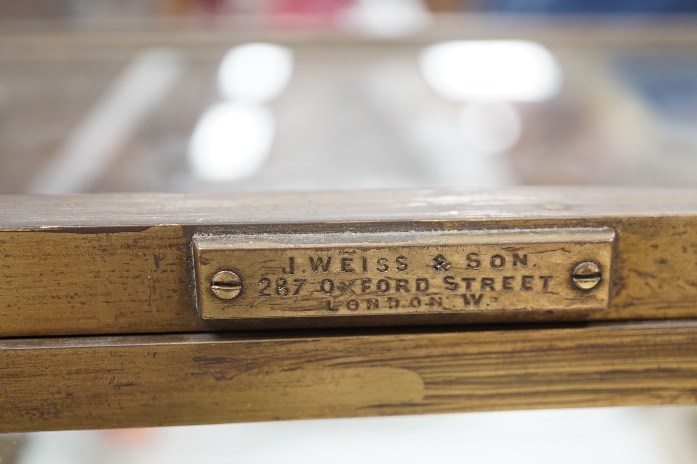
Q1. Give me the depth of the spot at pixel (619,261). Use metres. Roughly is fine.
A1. 0.17 metres

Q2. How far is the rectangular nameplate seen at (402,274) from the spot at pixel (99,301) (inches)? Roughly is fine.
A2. 2 inches

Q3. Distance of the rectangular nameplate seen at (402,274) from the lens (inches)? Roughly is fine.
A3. 7 inches

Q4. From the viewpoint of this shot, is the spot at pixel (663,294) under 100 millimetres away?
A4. no

